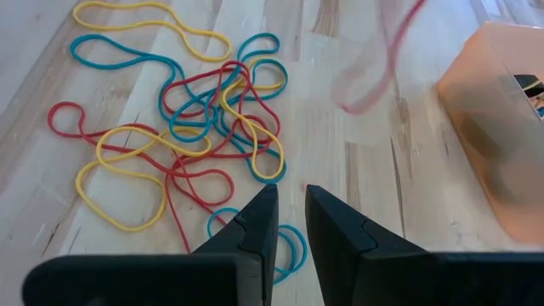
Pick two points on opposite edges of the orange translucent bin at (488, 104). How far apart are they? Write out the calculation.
Actual size: about 15.5 cm
Edge pixels: (490, 23), (490, 203)
Apparent size = 203 - 23 = 180 px
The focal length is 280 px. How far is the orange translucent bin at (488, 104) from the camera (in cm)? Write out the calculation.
Depth = focal length * actual size / apparent size = 280 * 15.5 / 180 = 24.1 cm
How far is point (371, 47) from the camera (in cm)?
30.0
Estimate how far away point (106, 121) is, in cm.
20.2
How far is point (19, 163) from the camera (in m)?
0.177
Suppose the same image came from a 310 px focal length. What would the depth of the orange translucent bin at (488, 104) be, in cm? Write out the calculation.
Depth = focal length * actual size / apparent size = 310 * 15.5 / 180 = 26.7 cm
